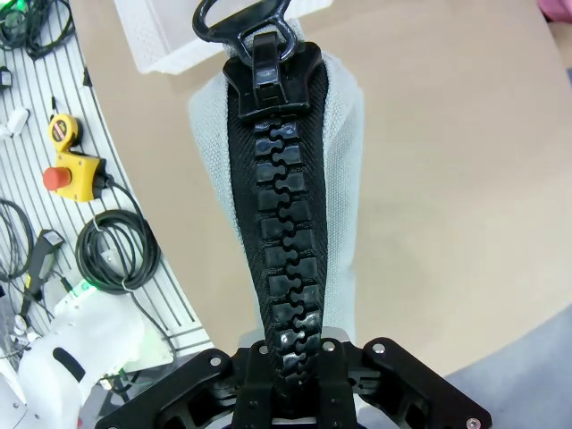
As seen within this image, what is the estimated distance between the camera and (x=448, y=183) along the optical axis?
0.340 meters

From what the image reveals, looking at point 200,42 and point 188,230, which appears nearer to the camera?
point 200,42

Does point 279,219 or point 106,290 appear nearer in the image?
point 279,219

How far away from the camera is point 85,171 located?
0.448 metres

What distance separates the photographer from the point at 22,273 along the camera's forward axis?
0.552 m

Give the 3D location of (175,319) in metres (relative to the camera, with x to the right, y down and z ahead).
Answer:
(-0.200, 0.178, 0.544)

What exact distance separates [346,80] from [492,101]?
0.322m

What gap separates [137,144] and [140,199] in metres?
0.067

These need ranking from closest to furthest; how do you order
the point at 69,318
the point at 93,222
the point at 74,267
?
the point at 69,318 → the point at 93,222 → the point at 74,267

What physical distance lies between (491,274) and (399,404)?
1.161 feet

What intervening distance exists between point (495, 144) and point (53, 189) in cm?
61.7

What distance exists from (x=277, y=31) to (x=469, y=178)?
1.064ft

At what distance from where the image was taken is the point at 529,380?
1405 millimetres

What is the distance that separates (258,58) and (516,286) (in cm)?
44.4

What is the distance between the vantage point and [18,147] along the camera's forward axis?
50.0cm

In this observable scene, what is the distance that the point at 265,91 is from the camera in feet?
0.289

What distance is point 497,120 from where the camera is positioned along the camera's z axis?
31.8cm

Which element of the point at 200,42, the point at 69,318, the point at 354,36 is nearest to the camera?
the point at 200,42

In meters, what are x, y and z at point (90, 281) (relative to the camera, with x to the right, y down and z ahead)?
(-0.351, 0.109, 0.503)

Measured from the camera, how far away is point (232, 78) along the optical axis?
95mm

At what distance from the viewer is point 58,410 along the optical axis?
29.5cm

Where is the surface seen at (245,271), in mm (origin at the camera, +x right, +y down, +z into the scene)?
(-49, 60, 377)
